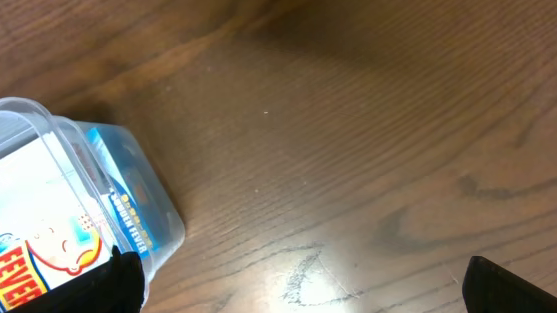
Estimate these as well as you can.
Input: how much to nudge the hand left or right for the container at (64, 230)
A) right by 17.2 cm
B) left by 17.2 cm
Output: B
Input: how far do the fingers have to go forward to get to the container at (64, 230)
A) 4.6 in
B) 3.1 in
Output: A
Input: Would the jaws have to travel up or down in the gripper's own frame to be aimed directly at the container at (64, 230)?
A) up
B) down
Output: B
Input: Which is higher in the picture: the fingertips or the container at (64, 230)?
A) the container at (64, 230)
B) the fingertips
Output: A
